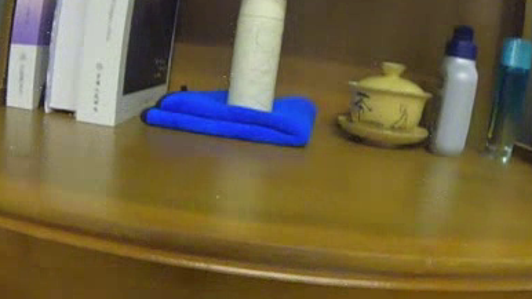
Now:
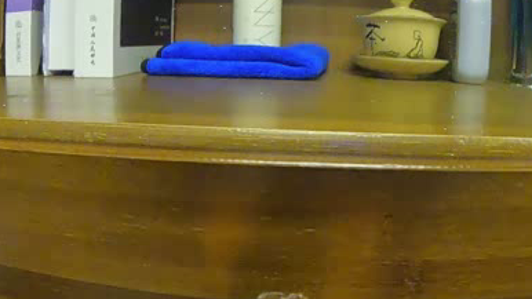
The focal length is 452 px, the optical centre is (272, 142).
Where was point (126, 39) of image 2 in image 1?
[128, 87]
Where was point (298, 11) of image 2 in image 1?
[293, 65]
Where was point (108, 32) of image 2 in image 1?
[112, 81]
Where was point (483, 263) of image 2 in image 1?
out of view
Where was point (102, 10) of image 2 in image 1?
[109, 59]
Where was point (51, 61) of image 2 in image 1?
[53, 99]
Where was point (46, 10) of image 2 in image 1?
[52, 48]
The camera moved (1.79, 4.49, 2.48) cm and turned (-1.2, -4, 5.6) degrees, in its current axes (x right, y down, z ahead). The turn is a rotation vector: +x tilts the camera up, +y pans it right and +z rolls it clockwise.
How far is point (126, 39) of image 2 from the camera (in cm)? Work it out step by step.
Match in image 1: (128, 87)
Lens distortion: too large to triangulate
Depth by eye: about 34.6 cm
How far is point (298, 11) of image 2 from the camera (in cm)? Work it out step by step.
Match in image 1: (293, 65)
Lens distortion: too large to triangulate
Depth by eye: about 47.8 cm
